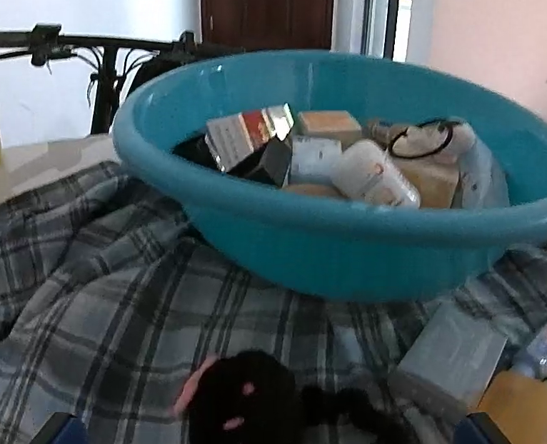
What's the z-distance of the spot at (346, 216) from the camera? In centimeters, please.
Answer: Roughly 17.5 centimeters.
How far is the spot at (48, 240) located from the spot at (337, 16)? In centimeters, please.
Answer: Roughly 385.6 centimeters.
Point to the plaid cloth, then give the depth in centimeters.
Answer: (130, 307), 23.0 centimeters
